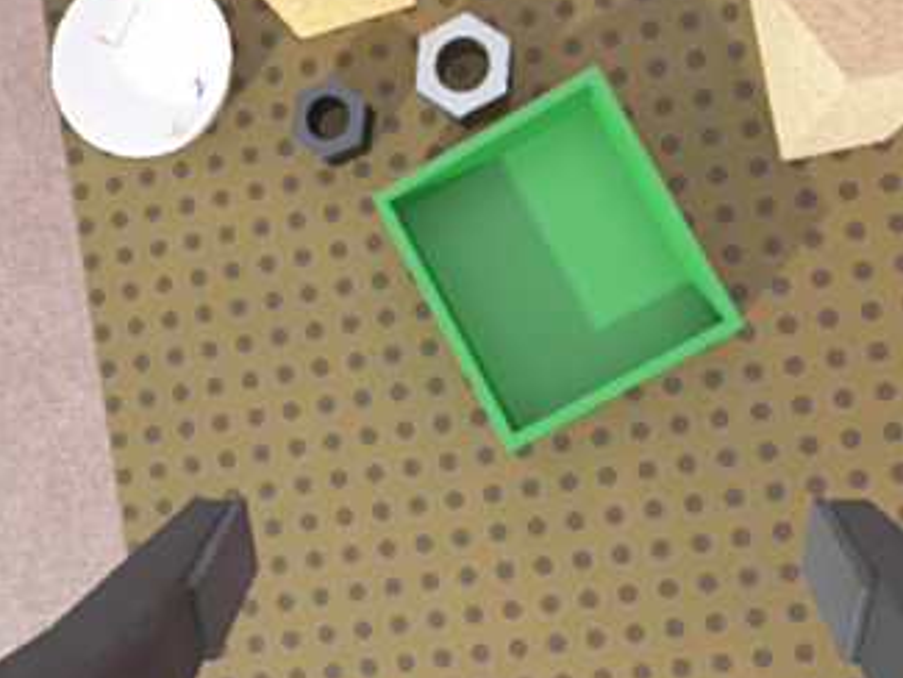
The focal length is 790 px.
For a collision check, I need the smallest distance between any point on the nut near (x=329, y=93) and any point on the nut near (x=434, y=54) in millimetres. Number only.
24
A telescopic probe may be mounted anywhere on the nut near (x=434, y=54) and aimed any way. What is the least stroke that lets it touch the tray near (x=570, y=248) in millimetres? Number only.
12
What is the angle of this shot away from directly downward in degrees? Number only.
11
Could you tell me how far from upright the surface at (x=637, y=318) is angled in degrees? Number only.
90
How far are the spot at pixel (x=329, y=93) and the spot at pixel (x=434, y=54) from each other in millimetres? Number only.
50
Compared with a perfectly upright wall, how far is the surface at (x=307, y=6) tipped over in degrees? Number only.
0
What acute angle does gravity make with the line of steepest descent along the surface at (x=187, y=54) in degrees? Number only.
90
